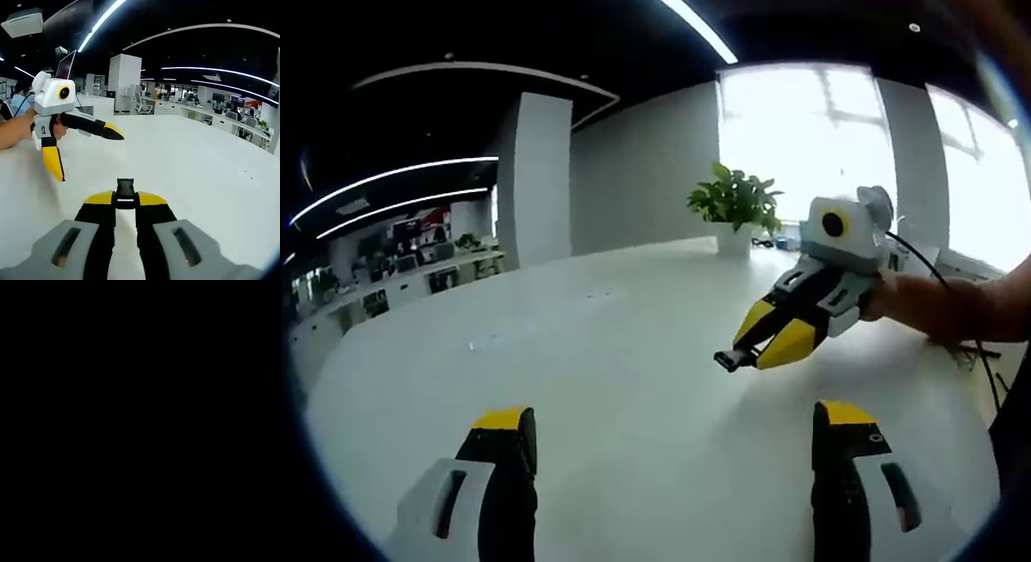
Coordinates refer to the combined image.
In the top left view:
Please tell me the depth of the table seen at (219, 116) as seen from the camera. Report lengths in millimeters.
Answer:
1889 mm
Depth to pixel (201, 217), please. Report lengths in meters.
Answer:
0.148 m
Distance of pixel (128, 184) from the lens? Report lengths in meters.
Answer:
0.137 m
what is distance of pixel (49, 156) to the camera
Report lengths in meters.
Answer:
0.119 m
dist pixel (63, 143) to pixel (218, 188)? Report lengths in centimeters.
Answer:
40.6 cm
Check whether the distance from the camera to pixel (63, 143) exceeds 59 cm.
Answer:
no
